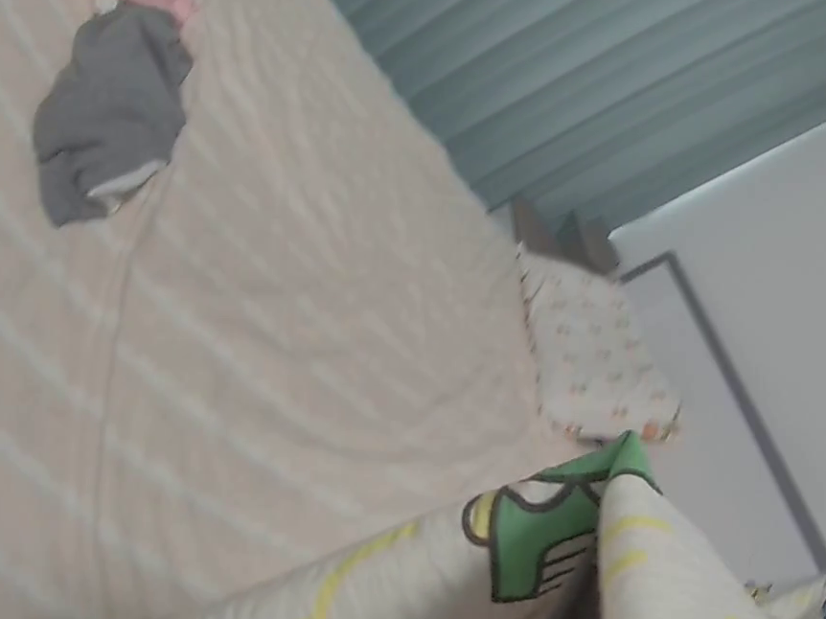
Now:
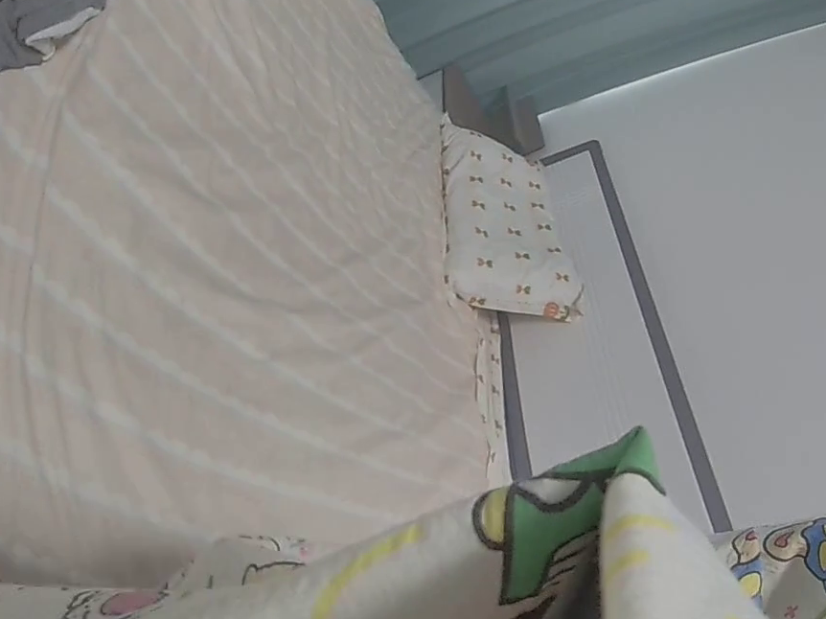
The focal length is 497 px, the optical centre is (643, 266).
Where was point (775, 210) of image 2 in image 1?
out of view
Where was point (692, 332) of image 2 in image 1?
[801, 437]
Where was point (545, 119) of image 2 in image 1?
[617, 237]
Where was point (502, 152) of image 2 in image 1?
[580, 275]
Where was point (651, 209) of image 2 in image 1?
[737, 313]
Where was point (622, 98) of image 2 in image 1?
[689, 206]
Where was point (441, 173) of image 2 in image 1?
[523, 303]
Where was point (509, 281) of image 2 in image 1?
[604, 405]
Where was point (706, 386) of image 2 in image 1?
[825, 492]
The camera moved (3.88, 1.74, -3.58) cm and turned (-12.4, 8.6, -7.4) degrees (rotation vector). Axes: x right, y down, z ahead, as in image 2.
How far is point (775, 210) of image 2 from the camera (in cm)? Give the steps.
In image 1: out of view, so can't triangulate
Estimated depth ≈ 148.6 cm
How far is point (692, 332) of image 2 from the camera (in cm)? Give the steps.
In image 1: (801, 437)
Lens distortion: too large to triangulate
Estimated depth ≈ 130.4 cm
